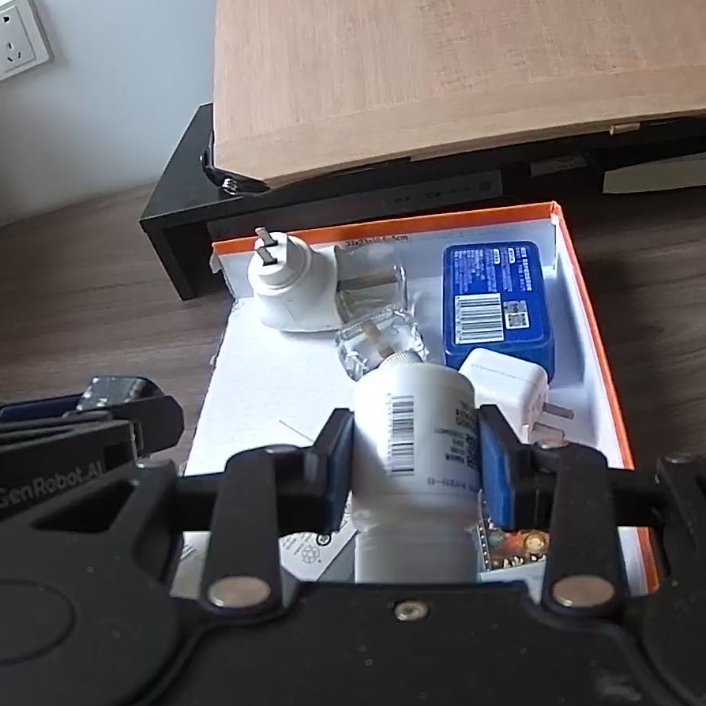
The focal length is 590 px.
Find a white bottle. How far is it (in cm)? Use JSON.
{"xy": [414, 487], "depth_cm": 11.4}
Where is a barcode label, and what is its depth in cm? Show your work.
Pixel: (479, 313)
Opposite edges: (455, 320), (502, 317)
Apparent size = √((502 - 455)² + (320 - 317)²) = 47 px
Physical size ≈ 2.5 cm
Distance from the camera = focal length × physical size / apparent size = 590 × 2.5 / 47 = 31.4 cm
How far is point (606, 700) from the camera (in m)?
0.041
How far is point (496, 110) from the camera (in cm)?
34.4
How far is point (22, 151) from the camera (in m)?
0.548
